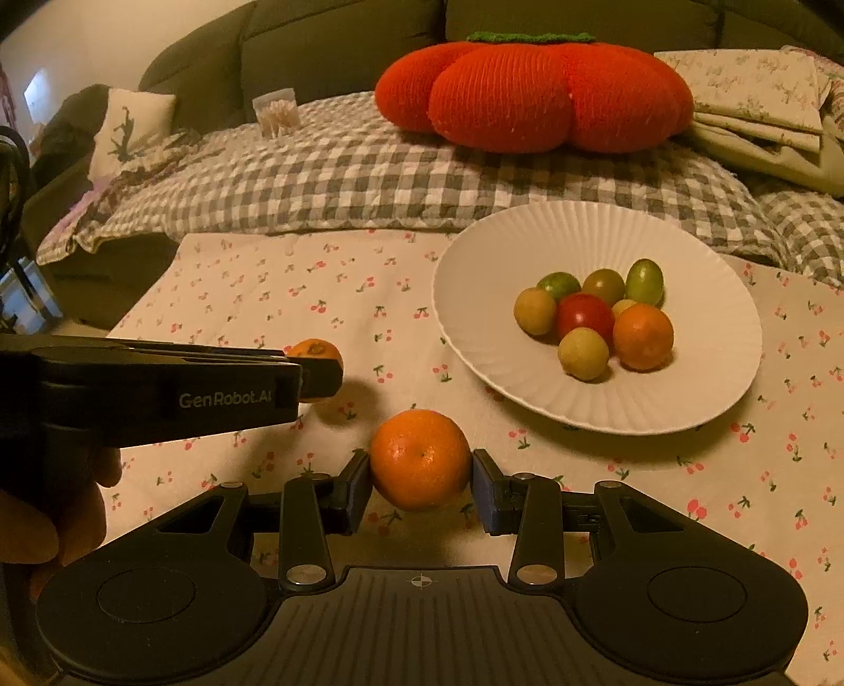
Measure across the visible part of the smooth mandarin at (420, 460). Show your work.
Real size: about 3.4 cm
Edge pixels: (410, 409), (430, 508)
Size in the image = sqrt((430 - 410)^2 + (508 - 409)^2) = 101 px
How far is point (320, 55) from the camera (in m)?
0.69
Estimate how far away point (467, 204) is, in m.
0.33
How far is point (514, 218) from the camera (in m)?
0.28
